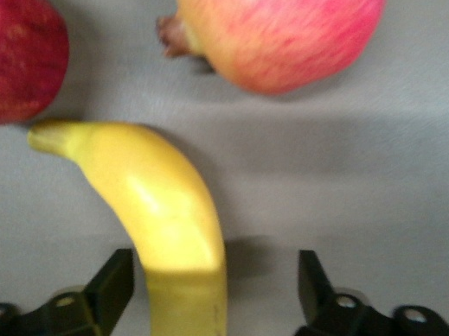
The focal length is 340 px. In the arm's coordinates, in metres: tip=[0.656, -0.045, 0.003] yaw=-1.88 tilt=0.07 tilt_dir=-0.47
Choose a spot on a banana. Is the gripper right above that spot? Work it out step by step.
Banana: pixel (169, 212)
Going straight down, the gripper lands at: (215, 273)
Offset right in the image ≈ -0.016 m
Offset up in the image ≈ 0.037 m
Image right, in the arm's axes = (cos(yaw), sin(yaw)) = (cos(-1.88), sin(-1.88)) = (-0.304, -0.953)
Image up, in the arm's axes = (-sin(yaw), cos(yaw)) = (0.953, -0.304)
Move = offset right · image right + offset up · image up = -0.016 · (-0.304, -0.953) + 0.037 · (0.953, -0.304) = (0.040, 0.004) m
Target = tip + move = (0.656, -0.045) + (0.040, 0.004) = (0.696, -0.041) m
Length of the move = √(0.040² + 0.004²) = 0.040 m
Lined up (within 0.02 m)? 0.040 ≥ 0.02, so no
